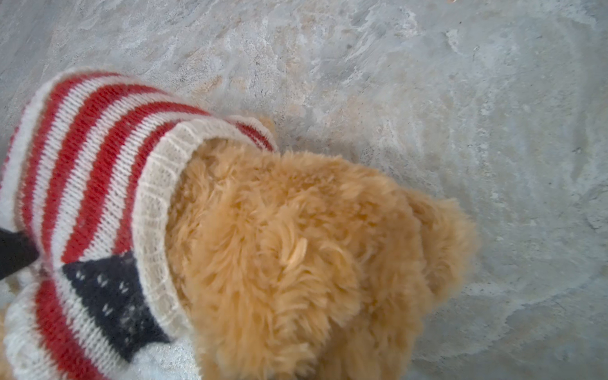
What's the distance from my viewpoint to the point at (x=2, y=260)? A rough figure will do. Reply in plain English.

The distance from the camera to the point at (x=2, y=260) is 4 inches.

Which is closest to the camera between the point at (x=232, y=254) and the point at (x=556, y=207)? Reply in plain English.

Of the two, the point at (x=232, y=254) and the point at (x=556, y=207), the one nearest the camera is the point at (x=232, y=254).

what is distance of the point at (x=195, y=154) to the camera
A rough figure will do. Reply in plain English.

Looking through the camera, the point at (x=195, y=154) is about 4 inches away.

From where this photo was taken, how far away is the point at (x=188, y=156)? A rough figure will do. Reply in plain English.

The point at (x=188, y=156) has a depth from the camera of 4 inches.

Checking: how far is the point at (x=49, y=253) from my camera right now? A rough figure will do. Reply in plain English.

Relative to the camera, the point at (x=49, y=253) sits at a depth of 4 inches.

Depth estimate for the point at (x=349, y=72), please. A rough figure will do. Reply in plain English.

The point at (x=349, y=72) sits 10 inches from the camera.

